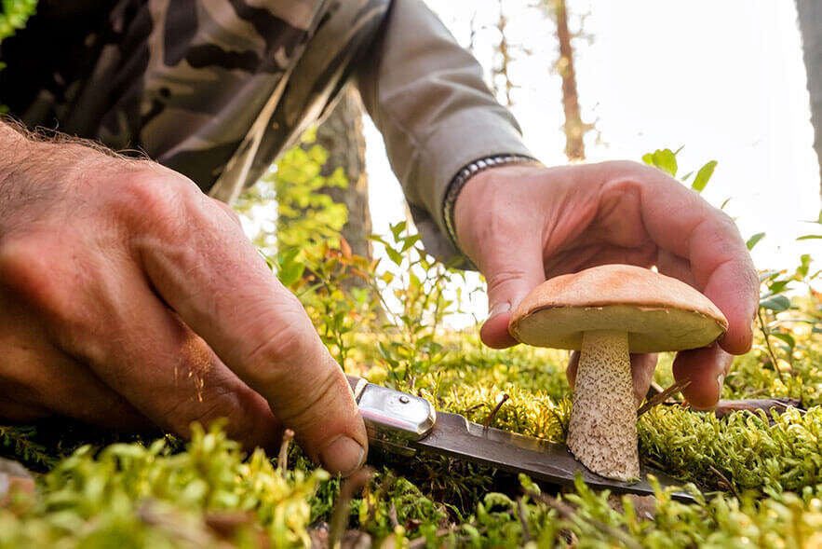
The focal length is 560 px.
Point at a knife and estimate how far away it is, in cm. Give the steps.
Position in the image: (478, 443)
Endpoints: (357, 404), (693, 499)
Size in pixels = √((693 - 357)² + (499 - 404)²) = 349 px
Actual size ≈ 11.9 cm
Depth = focal length · actual size / size in pixels = 560 · 11.9 / 349 = 19.1 cm
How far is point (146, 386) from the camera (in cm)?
16.6
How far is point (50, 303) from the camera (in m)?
0.16
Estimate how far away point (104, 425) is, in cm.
18.4
